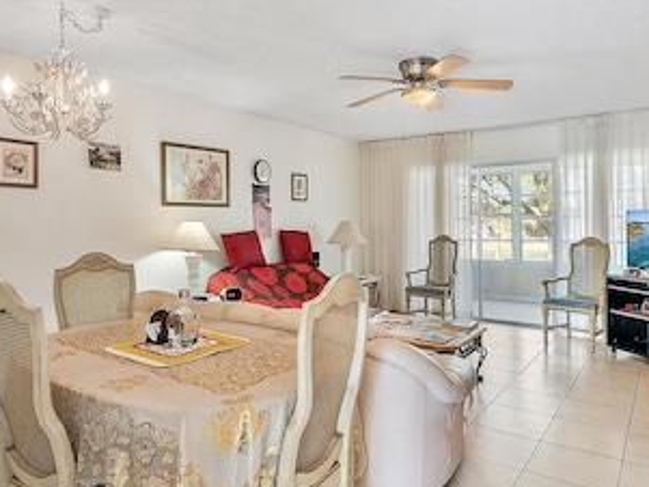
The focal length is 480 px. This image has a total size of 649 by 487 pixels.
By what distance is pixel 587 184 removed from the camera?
17.7 ft

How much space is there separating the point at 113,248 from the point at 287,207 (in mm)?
2304

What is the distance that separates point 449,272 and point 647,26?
11.8 ft

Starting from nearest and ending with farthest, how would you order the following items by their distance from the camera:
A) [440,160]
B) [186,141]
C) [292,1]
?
1. [292,1]
2. [186,141]
3. [440,160]

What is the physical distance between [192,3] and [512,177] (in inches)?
190

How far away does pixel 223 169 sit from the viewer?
4.91 metres

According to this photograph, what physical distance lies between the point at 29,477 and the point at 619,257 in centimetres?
555

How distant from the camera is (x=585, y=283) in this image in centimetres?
513

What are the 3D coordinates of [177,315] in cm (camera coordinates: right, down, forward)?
(-61, 30, 200)

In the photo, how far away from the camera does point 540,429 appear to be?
2999mm

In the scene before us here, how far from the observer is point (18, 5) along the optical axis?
102 inches

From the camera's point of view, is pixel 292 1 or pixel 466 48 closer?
pixel 292 1

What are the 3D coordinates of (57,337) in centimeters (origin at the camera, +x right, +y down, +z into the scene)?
(-121, 42, 216)

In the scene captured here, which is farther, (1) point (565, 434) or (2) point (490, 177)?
(2) point (490, 177)

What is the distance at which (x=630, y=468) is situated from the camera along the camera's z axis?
8.31 ft

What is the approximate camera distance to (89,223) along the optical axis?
380 cm

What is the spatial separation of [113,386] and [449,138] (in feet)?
18.1

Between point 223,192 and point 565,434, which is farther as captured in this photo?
point 223,192

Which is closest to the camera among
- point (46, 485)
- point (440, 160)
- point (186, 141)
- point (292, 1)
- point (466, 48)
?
point (46, 485)

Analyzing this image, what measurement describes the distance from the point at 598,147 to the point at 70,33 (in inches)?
204

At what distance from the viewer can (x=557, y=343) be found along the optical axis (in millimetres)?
5015

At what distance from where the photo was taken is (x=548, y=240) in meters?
6.02

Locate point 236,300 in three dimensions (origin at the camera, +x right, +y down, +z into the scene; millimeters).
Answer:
(-497, 315, 2685)
